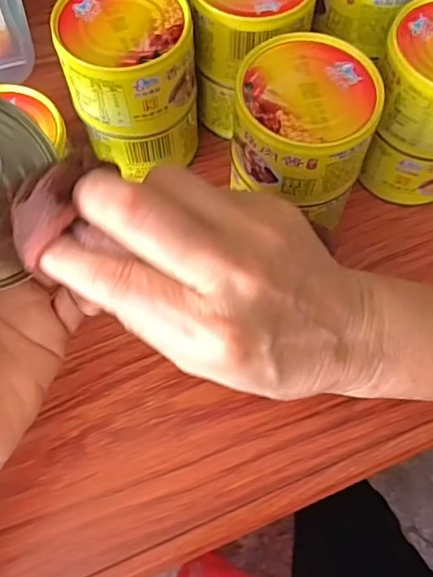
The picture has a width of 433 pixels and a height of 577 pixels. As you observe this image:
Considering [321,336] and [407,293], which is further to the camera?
[407,293]

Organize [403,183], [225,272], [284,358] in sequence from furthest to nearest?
[403,183]
[284,358]
[225,272]

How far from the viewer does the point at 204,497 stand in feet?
0.910

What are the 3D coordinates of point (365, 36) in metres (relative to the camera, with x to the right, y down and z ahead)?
(0.089, -0.151, 0.324)

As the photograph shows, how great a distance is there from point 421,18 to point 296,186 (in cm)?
11.3

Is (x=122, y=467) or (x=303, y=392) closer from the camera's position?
(x=303, y=392)

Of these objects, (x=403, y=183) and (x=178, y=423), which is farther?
(x=403, y=183)

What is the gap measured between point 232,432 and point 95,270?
14.1 cm

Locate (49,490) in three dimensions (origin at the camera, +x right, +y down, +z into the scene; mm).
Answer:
(-84, 102, 278)

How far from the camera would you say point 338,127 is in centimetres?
25.7

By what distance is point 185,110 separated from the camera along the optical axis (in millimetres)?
314

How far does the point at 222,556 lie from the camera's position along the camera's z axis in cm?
98.5

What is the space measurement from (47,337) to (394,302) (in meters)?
0.157

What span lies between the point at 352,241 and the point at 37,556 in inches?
9.60

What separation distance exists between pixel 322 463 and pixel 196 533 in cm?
7.3

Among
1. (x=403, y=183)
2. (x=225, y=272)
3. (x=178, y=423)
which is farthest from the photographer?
(x=403, y=183)

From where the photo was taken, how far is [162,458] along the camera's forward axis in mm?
284

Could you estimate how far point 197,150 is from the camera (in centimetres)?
36.5

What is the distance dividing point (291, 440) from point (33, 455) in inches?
5.30

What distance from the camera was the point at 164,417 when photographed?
0.972ft

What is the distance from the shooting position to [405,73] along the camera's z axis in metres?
0.274

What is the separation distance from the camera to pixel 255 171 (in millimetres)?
282

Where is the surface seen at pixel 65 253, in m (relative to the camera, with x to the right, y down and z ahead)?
(-0.055, -0.013, 0.200)
